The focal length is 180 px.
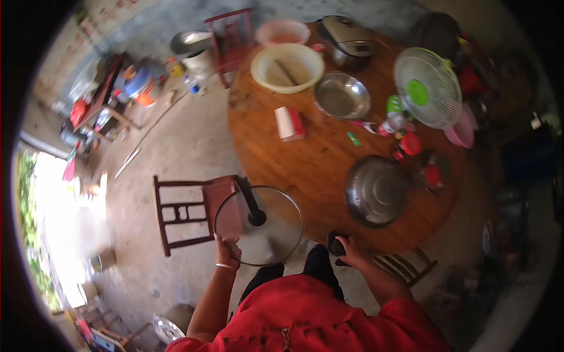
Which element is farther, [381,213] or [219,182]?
[219,182]

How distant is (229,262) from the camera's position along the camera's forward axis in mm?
458

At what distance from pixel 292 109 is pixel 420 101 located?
532mm

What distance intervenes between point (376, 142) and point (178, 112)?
1.723m

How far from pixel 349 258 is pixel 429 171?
1.727ft

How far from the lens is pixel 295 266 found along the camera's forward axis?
4.098 feet

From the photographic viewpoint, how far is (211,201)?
1037 millimetres

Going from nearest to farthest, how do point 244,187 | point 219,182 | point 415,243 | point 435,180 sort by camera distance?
point 244,187 < point 435,180 < point 415,243 < point 219,182

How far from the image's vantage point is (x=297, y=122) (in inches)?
27.78

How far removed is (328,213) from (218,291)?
49.7cm

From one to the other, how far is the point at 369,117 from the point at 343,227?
0.528 metres

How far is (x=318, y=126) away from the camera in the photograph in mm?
756

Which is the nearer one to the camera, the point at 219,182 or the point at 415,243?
the point at 415,243

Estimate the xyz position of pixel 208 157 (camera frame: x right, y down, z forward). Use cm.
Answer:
(-67.3, -18.4, 133.9)

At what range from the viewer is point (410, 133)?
0.644 metres

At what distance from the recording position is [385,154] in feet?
2.459

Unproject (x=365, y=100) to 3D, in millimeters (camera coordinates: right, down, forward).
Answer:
(340, -373, 734)

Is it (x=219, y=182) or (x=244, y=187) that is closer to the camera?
(x=244, y=187)

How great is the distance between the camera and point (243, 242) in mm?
1205

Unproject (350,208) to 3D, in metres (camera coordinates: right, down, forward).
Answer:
(0.235, 0.115, 0.701)

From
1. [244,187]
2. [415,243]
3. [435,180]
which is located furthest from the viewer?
[415,243]

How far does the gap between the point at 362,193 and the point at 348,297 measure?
39.53 inches

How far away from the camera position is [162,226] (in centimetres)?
64.8
